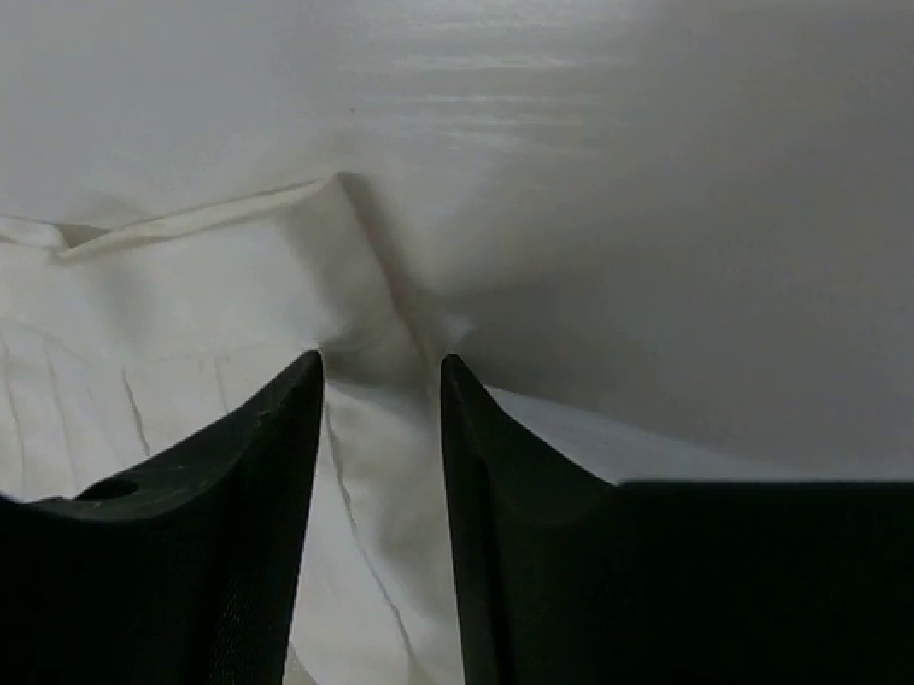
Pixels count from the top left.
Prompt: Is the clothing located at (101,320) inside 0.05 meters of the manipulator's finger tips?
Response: nope

